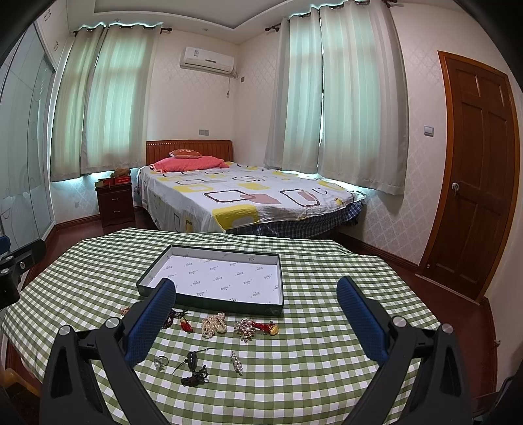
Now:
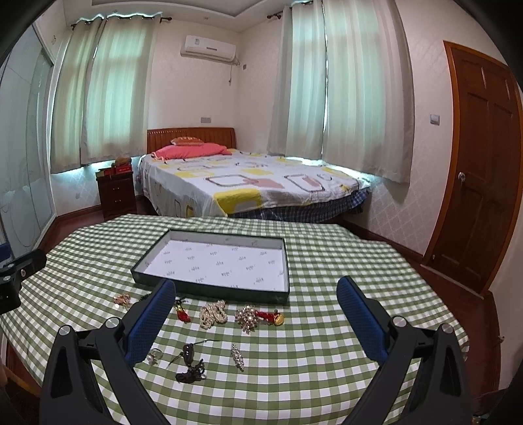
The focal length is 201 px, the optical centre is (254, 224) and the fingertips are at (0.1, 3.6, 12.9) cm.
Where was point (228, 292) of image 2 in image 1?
[227, 305]
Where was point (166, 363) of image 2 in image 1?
[172, 369]
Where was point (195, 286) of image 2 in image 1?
[197, 299]
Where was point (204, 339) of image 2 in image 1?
[206, 347]
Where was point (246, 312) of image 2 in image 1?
[244, 323]
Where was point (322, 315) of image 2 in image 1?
[313, 326]
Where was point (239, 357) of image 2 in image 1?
[238, 363]
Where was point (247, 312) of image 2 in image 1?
[245, 323]
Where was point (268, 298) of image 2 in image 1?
[263, 311]
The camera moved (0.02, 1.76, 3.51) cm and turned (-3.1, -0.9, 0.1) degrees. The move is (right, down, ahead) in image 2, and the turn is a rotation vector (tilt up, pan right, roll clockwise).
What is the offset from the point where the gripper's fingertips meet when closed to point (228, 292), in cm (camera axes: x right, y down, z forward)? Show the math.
Match in image 1: (227, 305)
Lens distortion: small
Corrected for the turn = (227, 305) rotated by (3.1, 0.9, -0.1) degrees = (231, 293)
Shift in x = 231 - 228 = 3 px, too small to triangulate
Estimated depth ≈ 34.9 cm
Right of the camera ≈ -4.8 cm
Down from the camera ≈ 12.3 cm
Offset = (right, down, depth) - fingertips = (-4.8, 12.3, 34.9) - (0.1, 3.6, 12.9) = (-4.9, 8.7, 22.0) cm
Would the fingertips close on that exact spot? no
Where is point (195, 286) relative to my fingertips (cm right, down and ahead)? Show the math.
Match in image 1: (197, 299)
Lens distortion: small
Corrected for the turn = (197, 299) rotated by (3.1, 0.9, -0.1) degrees = (202, 287)
Shift in x = 202 - 195 = 7 px, too small to triangulate
Estimated depth ≈ 34.9 cm
Right of the camera ≈ -10.9 cm
Down from the camera ≈ 11.4 cm
Offset = (right, down, depth) - fingertips = (-10.9, 11.4, 34.9) - (0.1, 3.6, 12.9) = (-11.0, 7.8, 22.0) cm
Would the fingertips close on that exact spot? no
